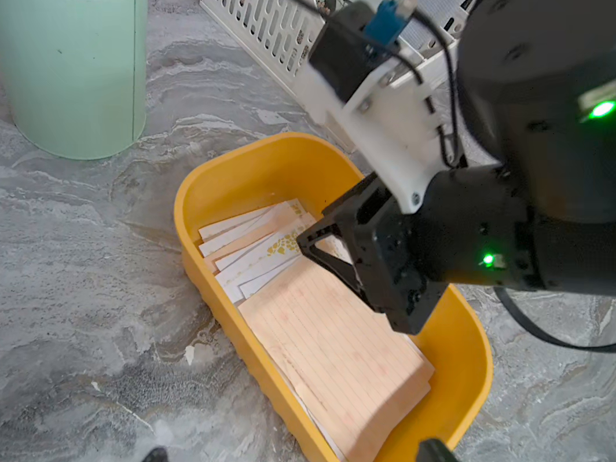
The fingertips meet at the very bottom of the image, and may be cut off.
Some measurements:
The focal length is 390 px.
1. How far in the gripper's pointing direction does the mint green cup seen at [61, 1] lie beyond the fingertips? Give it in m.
0.19 m.
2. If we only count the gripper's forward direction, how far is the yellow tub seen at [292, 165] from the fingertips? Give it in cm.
26 cm.
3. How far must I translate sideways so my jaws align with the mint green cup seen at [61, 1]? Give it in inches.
Left by 5 in.
